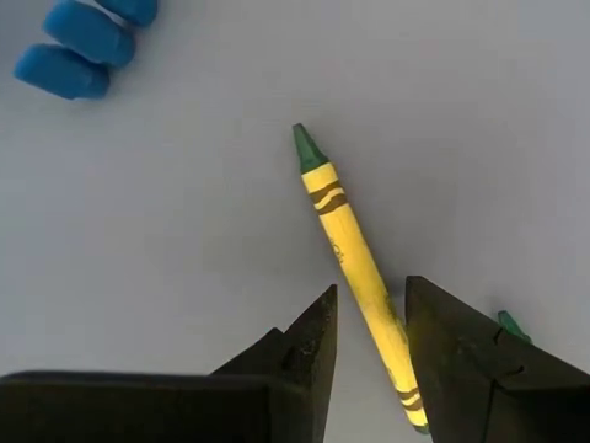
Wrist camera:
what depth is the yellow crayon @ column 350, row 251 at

Depth: 106 mm.

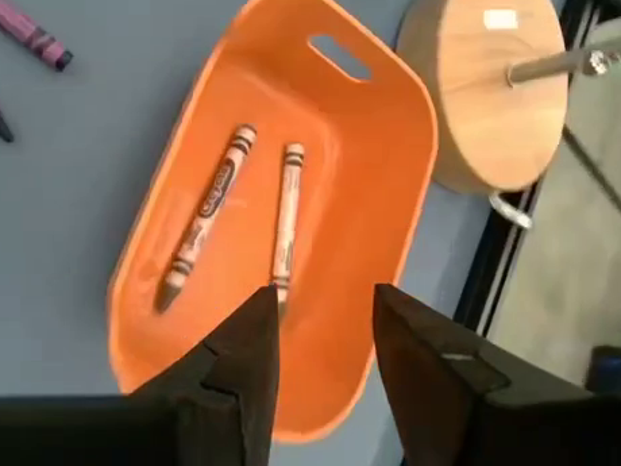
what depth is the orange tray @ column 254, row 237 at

Depth: 212 mm.

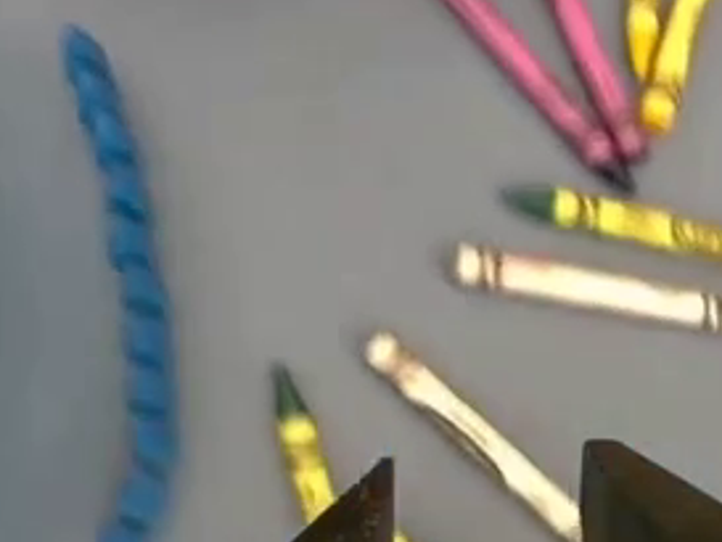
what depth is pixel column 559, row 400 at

Depth: 218 mm.

